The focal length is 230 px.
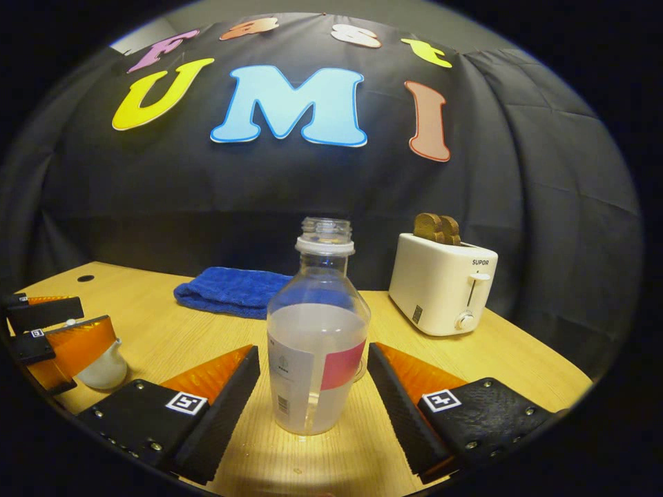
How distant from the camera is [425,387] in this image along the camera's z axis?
0.08m

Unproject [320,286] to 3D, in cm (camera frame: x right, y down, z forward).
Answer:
(-0.6, 2.2, 10.9)

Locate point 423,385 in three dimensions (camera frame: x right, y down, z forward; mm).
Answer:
(50, 78, 84)

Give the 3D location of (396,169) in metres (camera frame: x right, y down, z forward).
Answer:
(0.163, -0.219, 0.490)

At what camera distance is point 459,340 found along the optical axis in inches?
11.60

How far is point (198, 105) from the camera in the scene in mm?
358

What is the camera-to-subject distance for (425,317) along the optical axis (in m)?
0.31

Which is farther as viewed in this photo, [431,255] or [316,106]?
[316,106]

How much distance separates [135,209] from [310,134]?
0.50m

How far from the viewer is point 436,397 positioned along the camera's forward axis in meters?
0.07

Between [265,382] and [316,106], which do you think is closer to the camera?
[265,382]

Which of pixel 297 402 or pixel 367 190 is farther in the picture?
pixel 367 190

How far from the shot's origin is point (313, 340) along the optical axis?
0.10 m

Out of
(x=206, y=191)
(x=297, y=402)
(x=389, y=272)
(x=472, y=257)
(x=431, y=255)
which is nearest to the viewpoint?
(x=297, y=402)

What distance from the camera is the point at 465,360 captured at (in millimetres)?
237

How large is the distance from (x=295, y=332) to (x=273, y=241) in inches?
15.72

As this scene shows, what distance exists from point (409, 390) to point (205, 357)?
241 mm

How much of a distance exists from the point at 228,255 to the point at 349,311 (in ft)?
1.44

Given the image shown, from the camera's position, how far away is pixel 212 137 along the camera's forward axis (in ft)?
1.27

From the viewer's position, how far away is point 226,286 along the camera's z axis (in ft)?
1.22

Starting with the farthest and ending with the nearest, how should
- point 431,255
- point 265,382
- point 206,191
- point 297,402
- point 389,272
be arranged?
point 389,272
point 206,191
point 431,255
point 265,382
point 297,402

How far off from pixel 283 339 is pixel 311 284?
0.116 feet

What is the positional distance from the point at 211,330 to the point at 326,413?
24.0 centimetres
